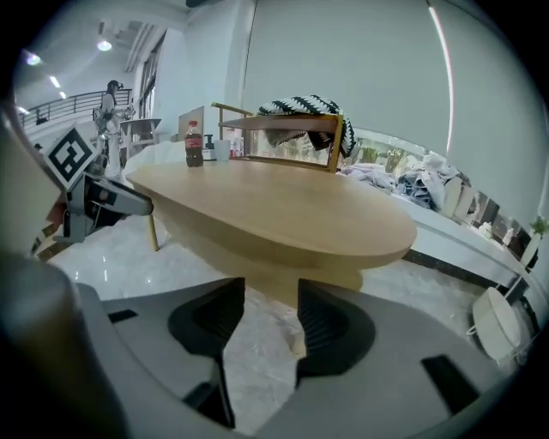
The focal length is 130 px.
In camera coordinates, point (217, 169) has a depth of 35 centimeters.
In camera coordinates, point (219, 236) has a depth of 11 centimeters.
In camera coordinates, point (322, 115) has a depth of 41 centimeters.
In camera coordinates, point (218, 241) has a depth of 11 centimeters.
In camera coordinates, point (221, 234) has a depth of 12 centimeters.
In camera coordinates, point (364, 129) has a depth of 68 centimeters.
